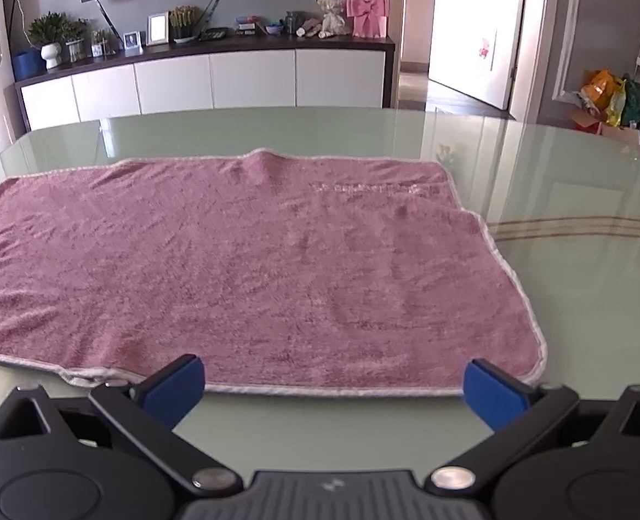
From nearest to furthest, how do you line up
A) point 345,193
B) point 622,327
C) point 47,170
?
1. point 622,327
2. point 345,193
3. point 47,170

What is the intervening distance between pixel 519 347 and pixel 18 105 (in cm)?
252.1

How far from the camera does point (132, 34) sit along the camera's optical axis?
170.5 centimetres

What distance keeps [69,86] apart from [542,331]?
6.978 ft

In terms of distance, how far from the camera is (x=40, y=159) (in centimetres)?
50.8

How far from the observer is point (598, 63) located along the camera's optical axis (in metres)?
1.675

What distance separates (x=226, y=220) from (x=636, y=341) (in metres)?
0.358

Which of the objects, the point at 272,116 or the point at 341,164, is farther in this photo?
the point at 272,116

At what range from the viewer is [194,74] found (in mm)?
1588

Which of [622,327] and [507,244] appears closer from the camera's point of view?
[622,327]

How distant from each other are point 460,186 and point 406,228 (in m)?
0.113

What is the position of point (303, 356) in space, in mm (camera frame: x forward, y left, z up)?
(239, 10, -58)

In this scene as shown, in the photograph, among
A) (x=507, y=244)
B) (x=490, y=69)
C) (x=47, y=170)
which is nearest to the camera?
(x=507, y=244)

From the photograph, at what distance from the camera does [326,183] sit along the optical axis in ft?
1.338

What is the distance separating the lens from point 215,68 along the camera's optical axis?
1568mm

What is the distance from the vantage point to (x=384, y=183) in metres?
0.408

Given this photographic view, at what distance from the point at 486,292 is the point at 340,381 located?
0.131 metres

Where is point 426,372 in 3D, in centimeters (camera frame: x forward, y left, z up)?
(22.7, -6.2, -6.6)

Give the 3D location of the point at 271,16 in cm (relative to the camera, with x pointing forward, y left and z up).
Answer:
(170.1, 24.0, 116.5)

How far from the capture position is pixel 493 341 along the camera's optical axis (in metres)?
0.241

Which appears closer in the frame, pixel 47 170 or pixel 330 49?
pixel 47 170

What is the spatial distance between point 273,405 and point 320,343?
0.051m

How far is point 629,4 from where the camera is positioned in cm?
141.2
